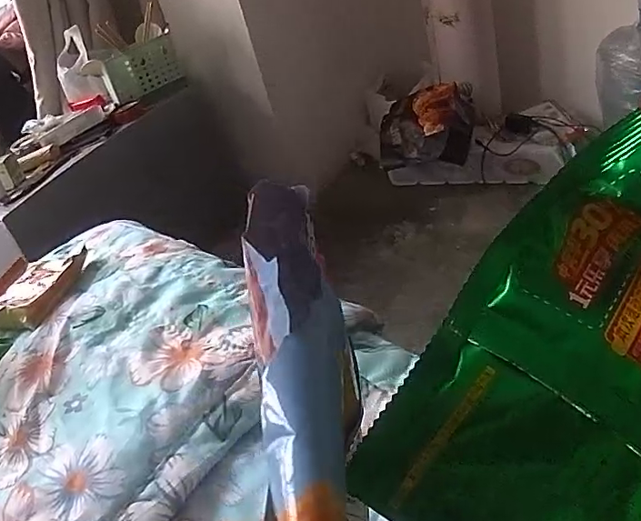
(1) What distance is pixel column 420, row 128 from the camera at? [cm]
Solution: 131.2 cm
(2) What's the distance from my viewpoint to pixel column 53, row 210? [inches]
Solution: 40.2 in
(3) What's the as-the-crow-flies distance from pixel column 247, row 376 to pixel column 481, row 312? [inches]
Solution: 6.8 in
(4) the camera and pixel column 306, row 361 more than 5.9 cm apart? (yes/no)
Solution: Yes
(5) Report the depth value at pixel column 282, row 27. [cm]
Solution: 133.4 cm
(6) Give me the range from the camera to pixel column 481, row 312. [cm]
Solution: 17.8 cm
